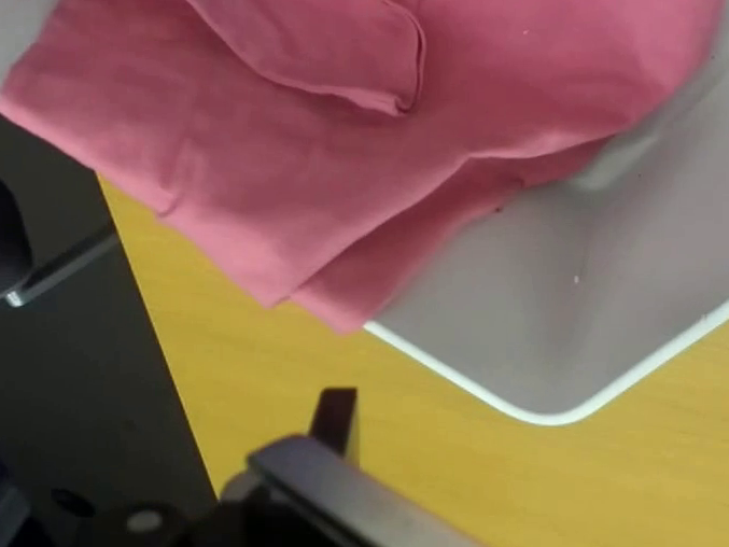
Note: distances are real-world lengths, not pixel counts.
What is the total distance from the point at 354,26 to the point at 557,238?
147 millimetres

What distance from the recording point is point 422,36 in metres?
0.36

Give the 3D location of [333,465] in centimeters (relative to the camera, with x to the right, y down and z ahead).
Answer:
(-0.4, 2.7, 10.9)

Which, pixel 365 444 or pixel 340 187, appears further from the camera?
pixel 365 444

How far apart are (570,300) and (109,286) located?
1.61m

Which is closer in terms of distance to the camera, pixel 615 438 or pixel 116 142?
pixel 116 142

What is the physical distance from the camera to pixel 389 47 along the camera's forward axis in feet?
1.19

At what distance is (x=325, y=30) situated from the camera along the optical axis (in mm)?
361

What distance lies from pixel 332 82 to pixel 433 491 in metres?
0.47

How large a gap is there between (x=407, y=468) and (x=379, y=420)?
0.07 metres

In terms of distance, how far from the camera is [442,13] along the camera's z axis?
0.37 m

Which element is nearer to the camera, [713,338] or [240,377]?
[713,338]

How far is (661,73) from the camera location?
1.147 feet

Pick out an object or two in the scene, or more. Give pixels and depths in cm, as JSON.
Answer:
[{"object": "pink shirt", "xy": [377, 109], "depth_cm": 36.1}]

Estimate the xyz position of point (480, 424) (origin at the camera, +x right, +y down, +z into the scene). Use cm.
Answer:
(9.3, 12.2, 62.4)

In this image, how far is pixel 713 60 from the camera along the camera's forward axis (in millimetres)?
356

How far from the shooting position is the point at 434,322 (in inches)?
13.92

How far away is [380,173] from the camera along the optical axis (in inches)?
13.48
